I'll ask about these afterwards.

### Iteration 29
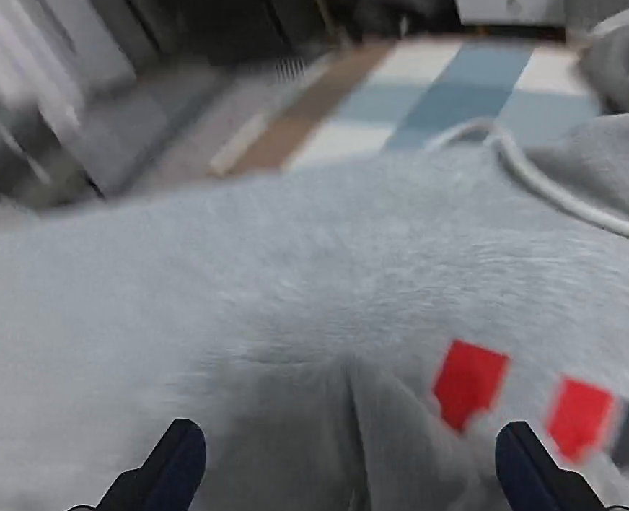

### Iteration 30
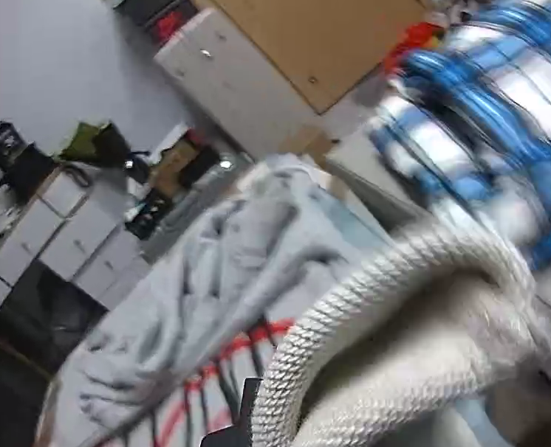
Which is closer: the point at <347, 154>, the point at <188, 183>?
the point at <347, 154>
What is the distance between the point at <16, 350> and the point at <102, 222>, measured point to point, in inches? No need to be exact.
~31 in
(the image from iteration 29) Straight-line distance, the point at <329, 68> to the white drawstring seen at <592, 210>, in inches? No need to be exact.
~11 in
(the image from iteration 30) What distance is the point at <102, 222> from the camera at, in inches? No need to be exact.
~62 in
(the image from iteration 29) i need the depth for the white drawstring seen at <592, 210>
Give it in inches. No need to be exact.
~6 in
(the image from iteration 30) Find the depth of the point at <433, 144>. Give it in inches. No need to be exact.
~11 in
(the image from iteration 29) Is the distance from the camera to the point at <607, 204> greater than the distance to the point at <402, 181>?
nope
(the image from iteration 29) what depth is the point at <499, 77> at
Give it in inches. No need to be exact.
~10 in
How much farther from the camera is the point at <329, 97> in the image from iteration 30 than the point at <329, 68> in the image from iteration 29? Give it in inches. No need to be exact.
65 in
